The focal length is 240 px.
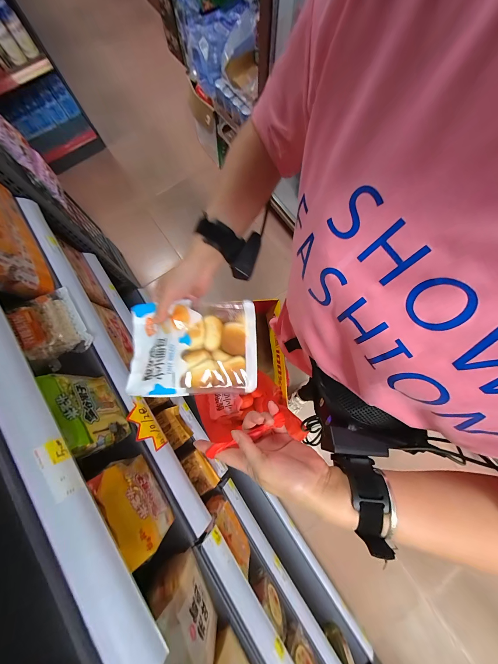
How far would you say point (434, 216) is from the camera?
0.145m

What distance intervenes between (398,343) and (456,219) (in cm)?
8.4

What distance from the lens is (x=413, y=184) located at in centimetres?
14.5

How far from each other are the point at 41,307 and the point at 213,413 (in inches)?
16.22

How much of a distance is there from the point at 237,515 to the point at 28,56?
8.453ft

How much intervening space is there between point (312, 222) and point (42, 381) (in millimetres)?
447

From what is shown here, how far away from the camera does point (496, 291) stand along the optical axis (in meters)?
0.137

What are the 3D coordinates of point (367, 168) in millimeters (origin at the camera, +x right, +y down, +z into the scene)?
(77, -106, 158)

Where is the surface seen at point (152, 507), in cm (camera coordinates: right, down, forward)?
(-15.0, 27.3, 37.9)

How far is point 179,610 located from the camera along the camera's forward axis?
339 millimetres

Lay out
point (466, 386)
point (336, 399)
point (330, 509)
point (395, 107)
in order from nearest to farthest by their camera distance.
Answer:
point (395, 107)
point (466, 386)
point (330, 509)
point (336, 399)

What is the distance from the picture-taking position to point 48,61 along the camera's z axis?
1531 millimetres

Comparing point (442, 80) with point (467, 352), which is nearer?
point (442, 80)

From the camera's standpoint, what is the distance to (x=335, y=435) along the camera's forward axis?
0.282 metres

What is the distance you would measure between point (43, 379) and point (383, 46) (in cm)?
52.2

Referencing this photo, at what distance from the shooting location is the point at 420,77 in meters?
0.129

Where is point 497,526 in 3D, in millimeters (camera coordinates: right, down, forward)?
(218, 170, 214)

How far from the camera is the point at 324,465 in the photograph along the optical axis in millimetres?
266

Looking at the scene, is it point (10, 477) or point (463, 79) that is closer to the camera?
point (463, 79)

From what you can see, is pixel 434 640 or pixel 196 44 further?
pixel 196 44

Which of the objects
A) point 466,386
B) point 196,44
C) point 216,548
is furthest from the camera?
point 196,44

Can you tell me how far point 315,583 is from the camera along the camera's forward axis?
99.3 centimetres

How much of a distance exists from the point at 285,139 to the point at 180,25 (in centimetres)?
251.8
